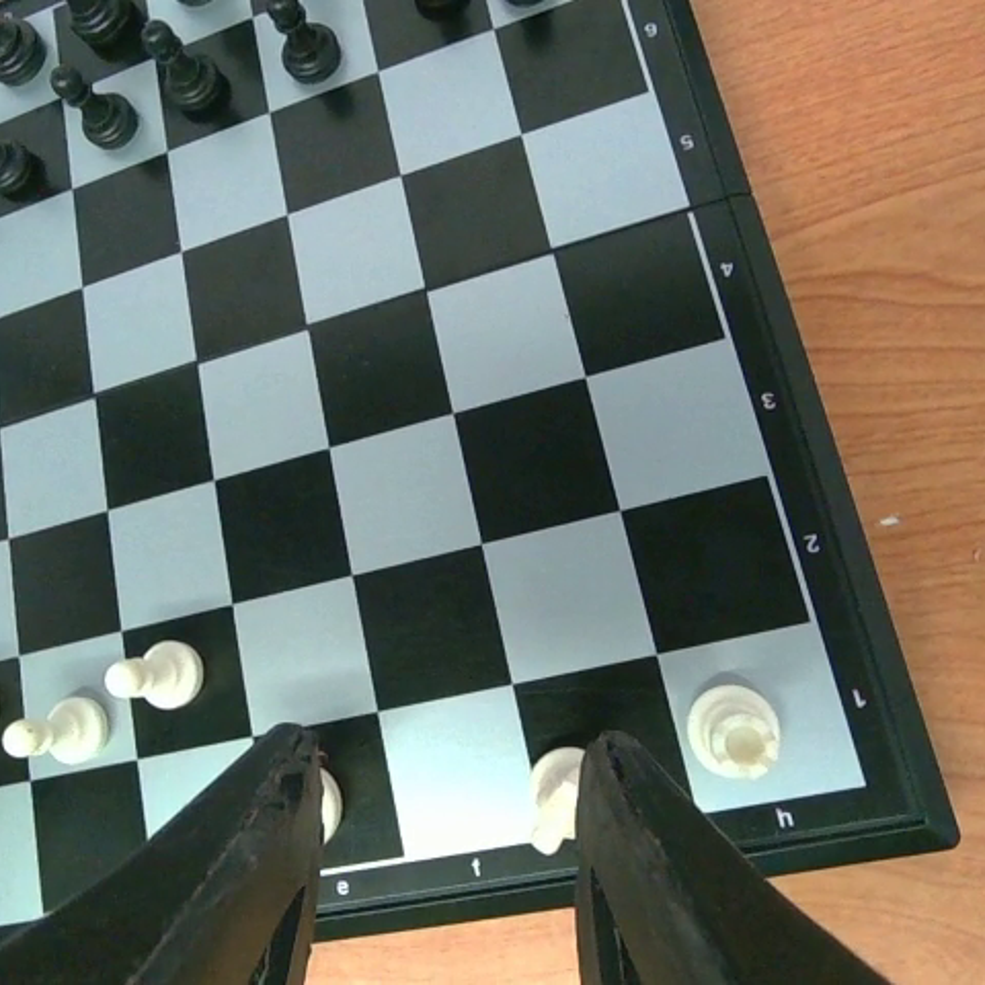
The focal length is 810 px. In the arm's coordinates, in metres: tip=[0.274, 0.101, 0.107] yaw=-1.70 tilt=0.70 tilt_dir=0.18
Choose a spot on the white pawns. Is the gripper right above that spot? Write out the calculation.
White pawns: pixel (68, 729)
Spot straight below the gripper: (555, 706)
Error right in the image: about -0.114 m
Error up in the image: about -0.007 m
Image right, in the arm's axes = (cos(yaw), sin(yaw)) = (cos(-1.70), sin(-1.70)) = (-0.129, -0.992)
Image up, in the arm's axes = (-sin(yaw), cos(yaw)) = (0.992, -0.129)
Move = error right * image right + error up * image up = -0.114 * (-0.129, -0.992) + (-0.007) * (0.992, -0.129) = (0.008, 0.114) m
Goal = tip + move = (0.274, 0.101) + (0.008, 0.114) = (0.282, 0.215) m
Distance to move = sqrt(0.008^2 + 0.114^2) = 0.114 m
Lined up (within 0.02 m)? 0.114 >= 0.02, so no
